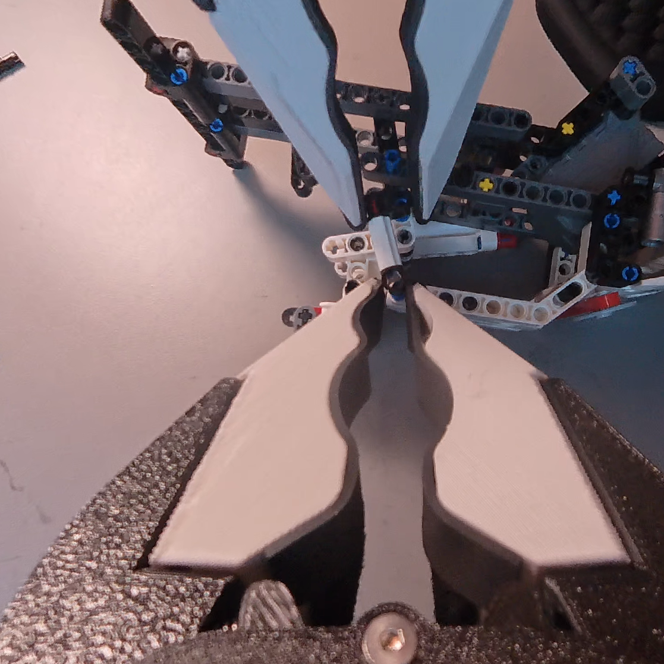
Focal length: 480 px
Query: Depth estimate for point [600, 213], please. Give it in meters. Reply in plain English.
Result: In this image, the depth of point [600, 213] is roughly 0.145 m.
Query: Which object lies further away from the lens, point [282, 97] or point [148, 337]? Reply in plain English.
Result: Between point [282, 97] and point [148, 337], the object deeper in the scene is point [148, 337].
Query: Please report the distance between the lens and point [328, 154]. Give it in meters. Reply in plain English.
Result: In camera coordinates, point [328, 154] has a depth of 0.128 m.
